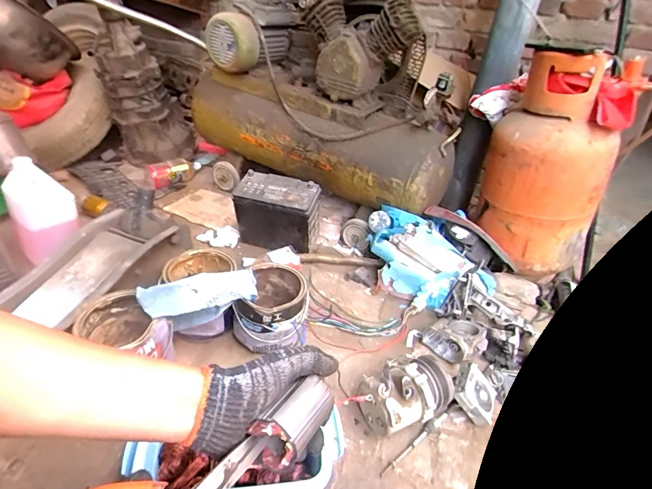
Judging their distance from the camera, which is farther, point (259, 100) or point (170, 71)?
point (170, 71)

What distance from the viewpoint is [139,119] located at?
1519mm

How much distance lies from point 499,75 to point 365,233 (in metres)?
0.66

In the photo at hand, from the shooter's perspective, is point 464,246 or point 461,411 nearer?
point 461,411

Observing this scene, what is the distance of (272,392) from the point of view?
12.63 inches

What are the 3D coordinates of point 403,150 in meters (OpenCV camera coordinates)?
(0.227, -0.274, 1.121)

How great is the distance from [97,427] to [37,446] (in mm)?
545

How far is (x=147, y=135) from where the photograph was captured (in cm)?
156.4

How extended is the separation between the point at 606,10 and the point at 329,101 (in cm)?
77.3

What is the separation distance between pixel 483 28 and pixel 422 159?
529mm

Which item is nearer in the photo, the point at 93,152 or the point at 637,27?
the point at 637,27

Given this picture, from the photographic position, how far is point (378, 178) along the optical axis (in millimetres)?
1139

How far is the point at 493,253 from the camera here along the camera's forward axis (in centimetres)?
101.3

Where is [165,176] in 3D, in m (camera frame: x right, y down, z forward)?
(-0.617, -0.262, 1.477)

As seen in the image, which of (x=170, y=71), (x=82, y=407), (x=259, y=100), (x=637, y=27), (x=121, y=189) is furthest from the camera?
(x=170, y=71)

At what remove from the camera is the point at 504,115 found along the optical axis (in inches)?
42.04

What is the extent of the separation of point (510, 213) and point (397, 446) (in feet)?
2.19

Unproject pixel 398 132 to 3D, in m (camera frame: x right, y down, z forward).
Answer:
(0.214, -0.333, 1.137)

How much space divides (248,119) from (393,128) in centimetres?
50.8

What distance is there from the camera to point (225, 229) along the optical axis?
128.6 cm

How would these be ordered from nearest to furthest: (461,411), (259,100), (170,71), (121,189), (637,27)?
(461,411) → (637,27) → (259,100) → (121,189) → (170,71)

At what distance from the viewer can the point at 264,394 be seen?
1.039 feet

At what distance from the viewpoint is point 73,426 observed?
0.28 metres
